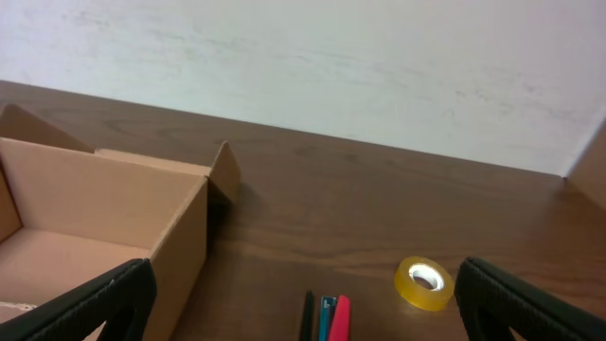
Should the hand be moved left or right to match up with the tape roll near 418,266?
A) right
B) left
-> A)
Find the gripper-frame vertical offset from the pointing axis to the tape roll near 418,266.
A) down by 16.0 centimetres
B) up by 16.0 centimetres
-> A)
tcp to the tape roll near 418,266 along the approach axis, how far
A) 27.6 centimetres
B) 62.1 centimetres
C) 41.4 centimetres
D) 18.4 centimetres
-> D)
